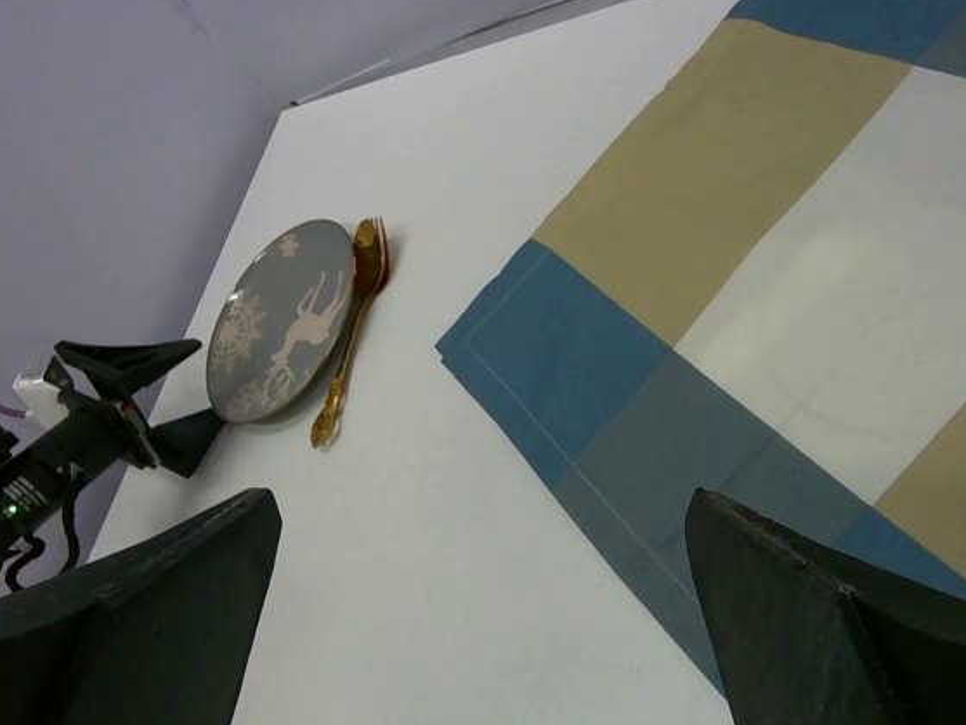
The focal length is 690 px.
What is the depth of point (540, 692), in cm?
37.1
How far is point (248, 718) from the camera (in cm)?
49.9
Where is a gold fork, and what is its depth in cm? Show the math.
Location: (370, 243)
Opposite edges: (330, 438), (379, 219)
Apparent size = sqrt((379 - 330)**2 + (438 - 219)**2) = 224 px
True size ~ 19.6 cm
Depth = focal length * true size / apparent size = 690 * 19.6 / 224 = 60.4 cm
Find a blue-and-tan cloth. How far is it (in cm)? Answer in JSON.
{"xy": [774, 309], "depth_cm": 36.4}
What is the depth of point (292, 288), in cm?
67.0
